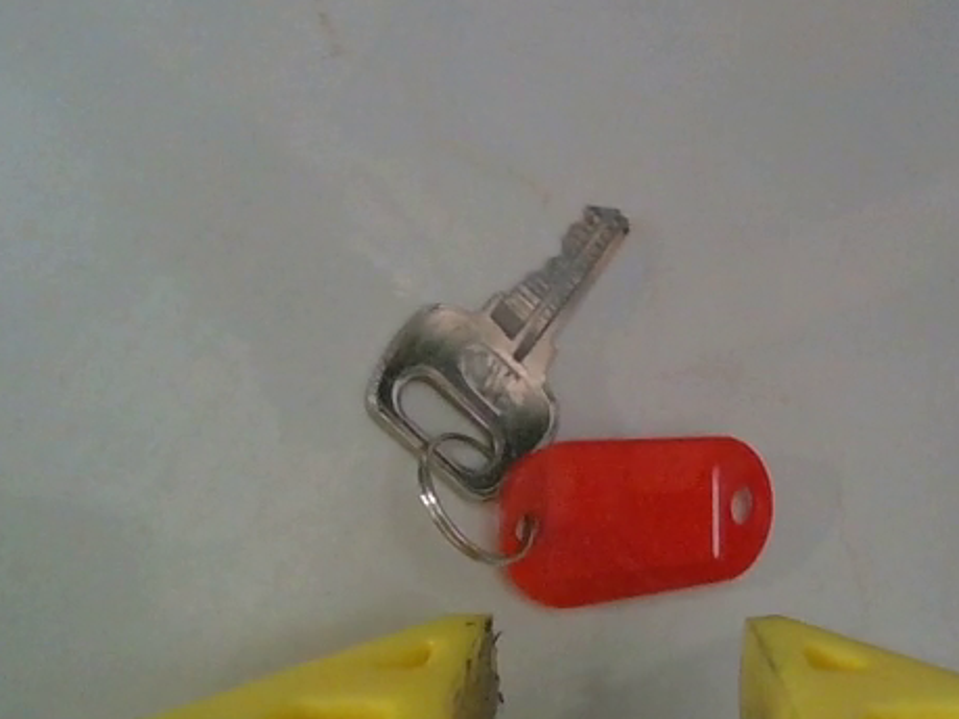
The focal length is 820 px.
For a straight-on approach to the red tag at 640,517, what lateral and vertical repositioning does the gripper need first? Tell me briefly. Answer: Correction is 0.3 centimeters right and 0.2 centimeters up.
Which direction, up or down in its own view, must the hand go to point right at the key at 487,360? Tell me briefly. Answer: Up, in the camera frame.
Along the gripper's pointing direction, how far is the fingertip plane from the key at 487,360? Tell me briefly. Answer: Approximately 2.9 centimeters.
How far in the gripper's pointing direction does the red tag at 640,517 lie beyond the fingertips? Tell me briefly. Answer: 2.2 centimeters along the approach axis.
Please report the left/right offset of the key at 487,360 from the gripper. Tell me briefly. Answer: 1.7 centimeters left, approximately.
